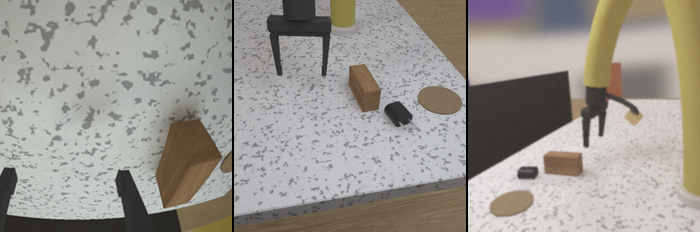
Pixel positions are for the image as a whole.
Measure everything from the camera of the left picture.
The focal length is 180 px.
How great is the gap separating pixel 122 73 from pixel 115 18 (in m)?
0.039

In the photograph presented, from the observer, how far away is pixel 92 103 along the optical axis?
0.444 ft

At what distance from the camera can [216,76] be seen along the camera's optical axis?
138 millimetres

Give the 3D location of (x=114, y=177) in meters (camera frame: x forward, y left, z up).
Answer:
(0.210, -0.001, -0.076)

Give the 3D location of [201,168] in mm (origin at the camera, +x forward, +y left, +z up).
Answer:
(132, -73, -41)

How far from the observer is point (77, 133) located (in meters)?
0.153

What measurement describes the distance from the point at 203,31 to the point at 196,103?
0.216 ft

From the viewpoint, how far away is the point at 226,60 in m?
0.129

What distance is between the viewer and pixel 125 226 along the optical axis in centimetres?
55.9

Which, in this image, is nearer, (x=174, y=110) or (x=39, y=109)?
(x=39, y=109)

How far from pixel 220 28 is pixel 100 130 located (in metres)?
0.134

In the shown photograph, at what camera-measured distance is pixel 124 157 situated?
18.6 cm

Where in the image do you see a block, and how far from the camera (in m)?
(185, 162), 0.134 m

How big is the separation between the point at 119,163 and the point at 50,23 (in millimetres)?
154

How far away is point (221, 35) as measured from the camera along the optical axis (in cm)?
11.5

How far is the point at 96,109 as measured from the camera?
13.9cm
